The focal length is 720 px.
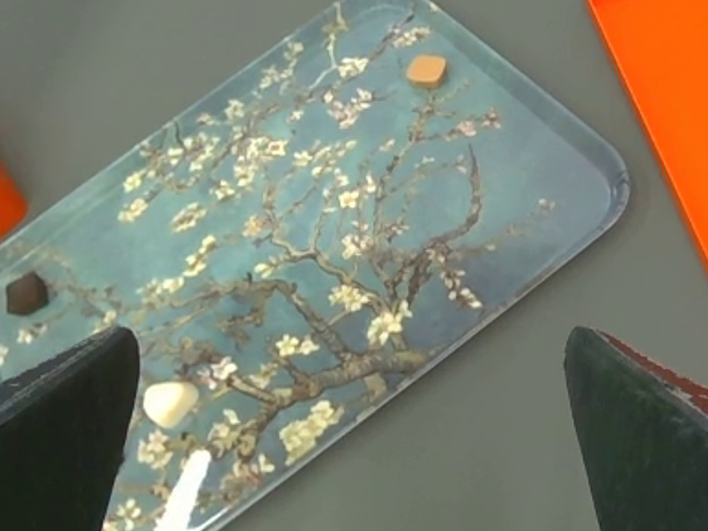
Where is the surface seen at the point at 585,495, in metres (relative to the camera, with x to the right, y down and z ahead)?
(0.124, 0.123, 0.385)

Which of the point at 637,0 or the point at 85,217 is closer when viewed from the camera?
the point at 637,0

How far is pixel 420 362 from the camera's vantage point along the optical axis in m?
0.44

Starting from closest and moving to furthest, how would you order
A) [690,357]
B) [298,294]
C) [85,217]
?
[690,357] < [298,294] < [85,217]

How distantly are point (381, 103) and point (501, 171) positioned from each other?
0.12 metres

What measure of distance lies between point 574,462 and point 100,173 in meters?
0.42

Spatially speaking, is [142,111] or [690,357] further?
[142,111]

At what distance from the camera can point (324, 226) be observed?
510mm

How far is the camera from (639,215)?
0.45 meters

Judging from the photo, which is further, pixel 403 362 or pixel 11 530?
pixel 403 362

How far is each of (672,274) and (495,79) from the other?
7.63 inches

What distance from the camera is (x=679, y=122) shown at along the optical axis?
18.44 inches

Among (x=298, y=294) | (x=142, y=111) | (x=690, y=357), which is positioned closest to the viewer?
(x=690, y=357)

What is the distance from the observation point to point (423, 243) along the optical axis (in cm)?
48.0

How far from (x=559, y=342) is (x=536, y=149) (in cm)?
13.9

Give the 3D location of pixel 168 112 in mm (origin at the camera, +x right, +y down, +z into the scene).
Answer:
(-161, -133, 623)

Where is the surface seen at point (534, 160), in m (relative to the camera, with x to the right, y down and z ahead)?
(0.122, -0.071, 0.484)

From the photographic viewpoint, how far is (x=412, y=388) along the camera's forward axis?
0.44m

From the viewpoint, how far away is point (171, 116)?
0.62 metres

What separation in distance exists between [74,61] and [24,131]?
0.09m

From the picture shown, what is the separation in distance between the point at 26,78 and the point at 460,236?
0.49 meters

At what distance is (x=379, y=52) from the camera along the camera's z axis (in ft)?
1.89

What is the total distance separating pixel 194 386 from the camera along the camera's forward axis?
48.3 cm
